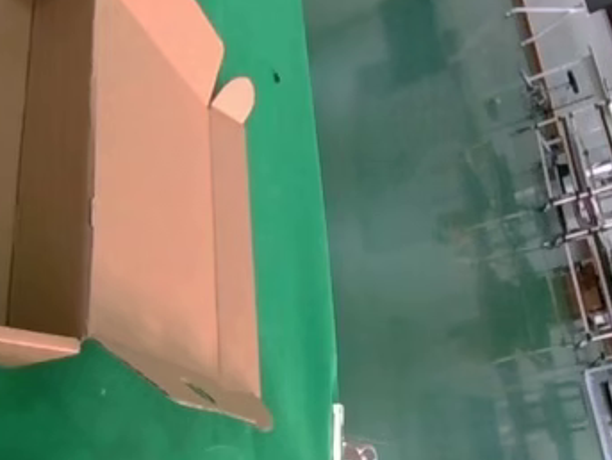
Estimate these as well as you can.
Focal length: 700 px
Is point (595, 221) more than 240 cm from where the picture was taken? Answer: yep
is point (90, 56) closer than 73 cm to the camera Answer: yep
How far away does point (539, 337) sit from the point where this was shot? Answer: ~416 cm
